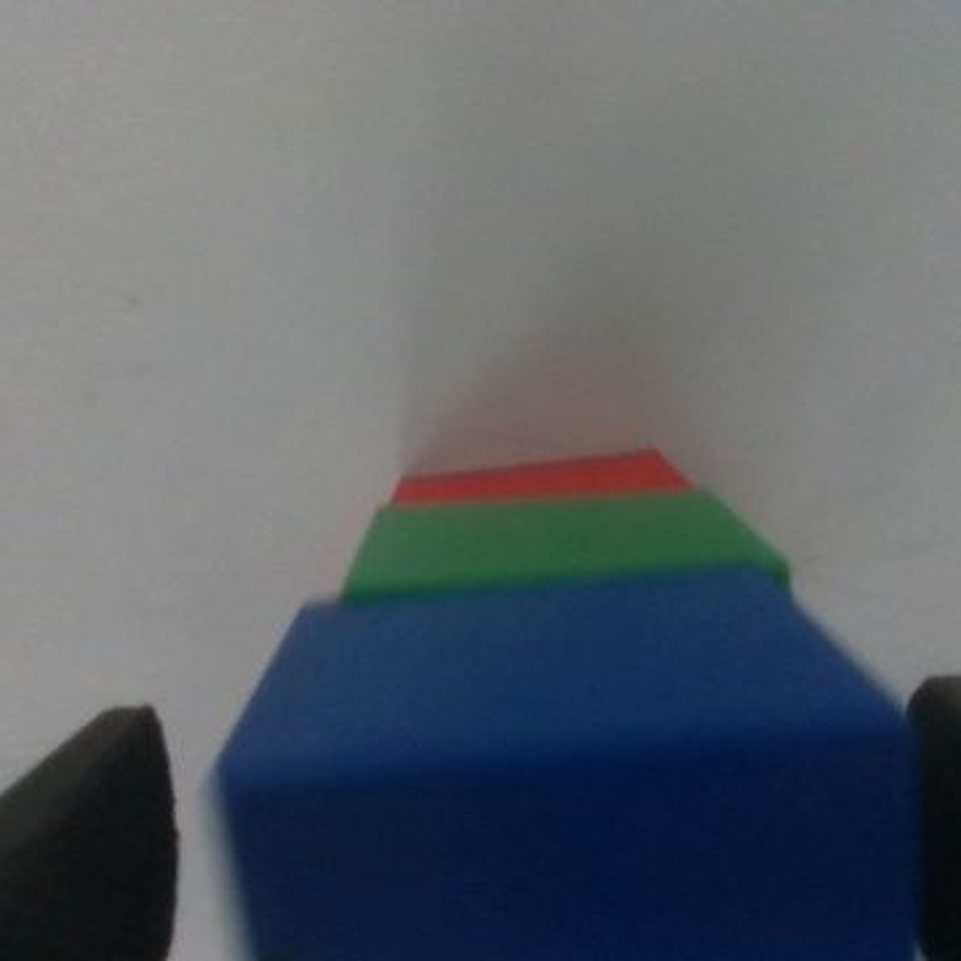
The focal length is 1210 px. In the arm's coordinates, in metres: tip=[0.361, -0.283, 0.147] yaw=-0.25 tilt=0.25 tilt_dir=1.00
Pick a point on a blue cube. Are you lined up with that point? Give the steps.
Blue cube: at (556, 772)
Where the gripper would land: (544, 787)
Offset right in the image ≈ 0.002 m
Offset up in the image ≈ 0.000 m
Image right, in the arm's axes = (cos(yaw), sin(yaw)) = (cos(-0.25), sin(-0.25)) = (0.969, -0.247)
Image up, in the arm's axes = (-sin(yaw), cos(yaw)) = (0.247, 0.969)
Move = offset right · image right + offset up · image up = 0.002 · (0.969, -0.247) + 0.000 · (0.247, 0.969) = (0.002, 0.000) m
Target = tip + move = (0.361, -0.283) + (0.002, 0.000) = (0.363, -0.283) m
Distance to move = √(0.002² + 0.000²) = 0.002 m
Lined up (within 0.02 m)? 0.002 < 0.02, so yes
